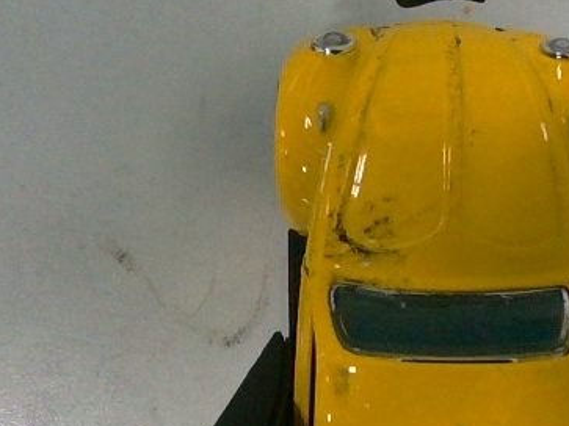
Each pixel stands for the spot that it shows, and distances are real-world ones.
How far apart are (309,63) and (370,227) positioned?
2.3 cm

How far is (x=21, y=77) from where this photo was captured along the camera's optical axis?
10.8 cm

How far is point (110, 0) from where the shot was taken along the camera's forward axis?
10.6 centimetres

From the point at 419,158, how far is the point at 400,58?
0.014 m

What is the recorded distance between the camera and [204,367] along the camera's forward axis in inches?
4.39

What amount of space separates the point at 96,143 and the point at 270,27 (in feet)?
0.115

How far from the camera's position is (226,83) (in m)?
0.105

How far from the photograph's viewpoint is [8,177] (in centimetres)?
11.0

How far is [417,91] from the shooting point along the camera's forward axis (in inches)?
2.99

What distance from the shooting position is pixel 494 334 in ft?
0.236

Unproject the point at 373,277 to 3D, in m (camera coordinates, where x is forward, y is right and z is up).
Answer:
(0.076, 0.011, -0.008)

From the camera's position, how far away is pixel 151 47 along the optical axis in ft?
0.349

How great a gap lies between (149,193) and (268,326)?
0.100 ft

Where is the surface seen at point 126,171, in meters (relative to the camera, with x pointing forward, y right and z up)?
(0.108, -0.026, 0.007)

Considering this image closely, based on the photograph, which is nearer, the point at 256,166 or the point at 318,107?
the point at 318,107

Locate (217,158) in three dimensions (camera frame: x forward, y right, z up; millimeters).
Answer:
(106, -11, 9)

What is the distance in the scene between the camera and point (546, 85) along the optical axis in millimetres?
78

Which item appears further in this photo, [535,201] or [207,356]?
[207,356]

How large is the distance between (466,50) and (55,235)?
7.4cm

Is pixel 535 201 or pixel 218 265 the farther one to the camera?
pixel 218 265

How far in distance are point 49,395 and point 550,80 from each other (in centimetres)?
9.7
